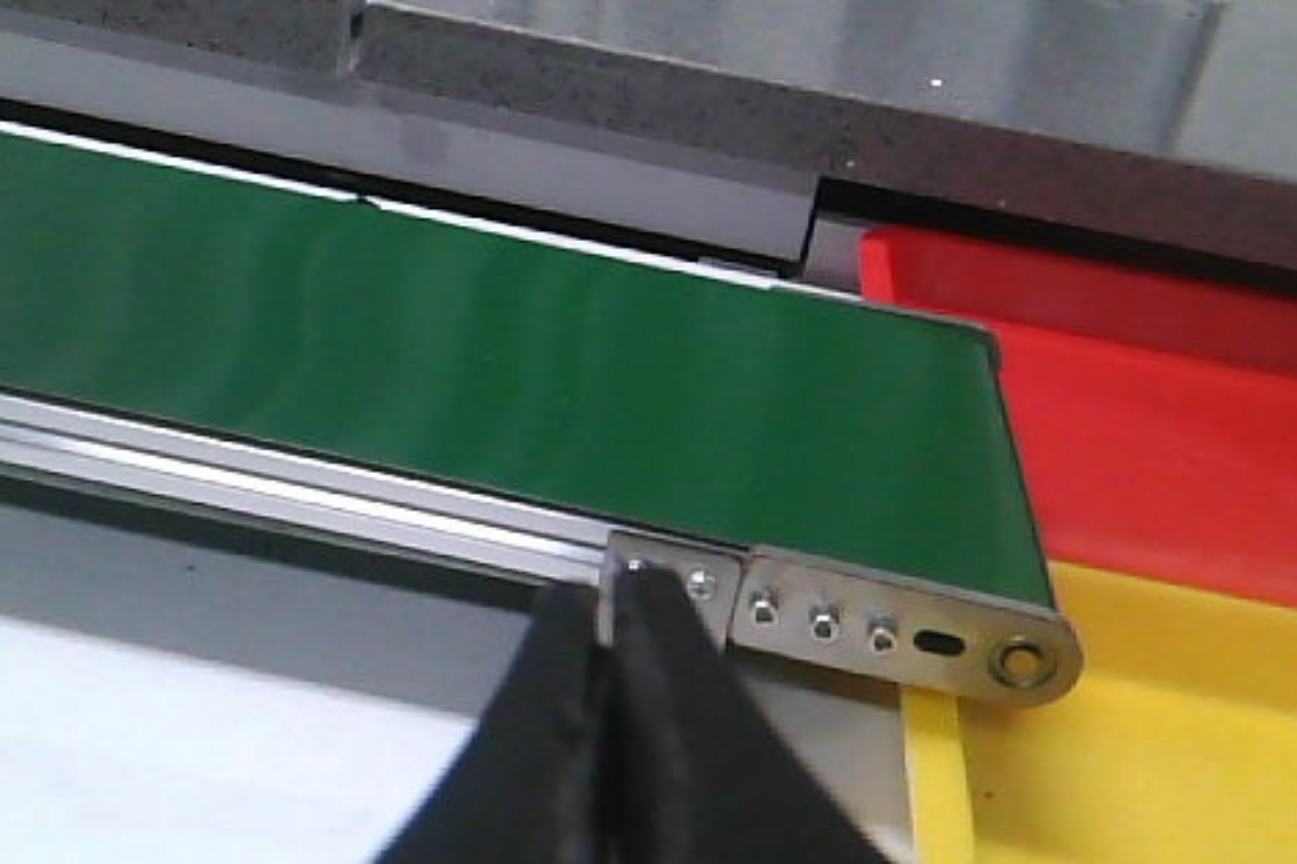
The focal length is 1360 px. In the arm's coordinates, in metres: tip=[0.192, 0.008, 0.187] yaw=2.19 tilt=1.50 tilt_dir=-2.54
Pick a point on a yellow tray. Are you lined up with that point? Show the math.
Yellow tray: at (1248, 812)
Going straight down, the gripper lands: below the image
Offset right in the image ≈ 0.196 m
Offset up in the image ≈ 0.186 m
Image right, in the arm's axes = (cos(yaw), sin(yaw)) = (cos(2.19), sin(2.19)) = (-0.580, 0.814)
Image up, in the arm's axes = (-sin(yaw), cos(yaw)) = (-0.814, -0.580)
Move = offset right · image right + offset up · image up = 0.196 · (-0.580, 0.814) + 0.186 · (-0.814, -0.580) = (-0.265, 0.052) m
Target = tip + move = (0.192, 0.008) + (-0.265, 0.052) = (-0.073, 0.060) m
Length of the move = √((-0.265)² + 0.052²) = 0.270 m
Lined up (within 0.02 m)? 0.270 ≥ 0.02, so no
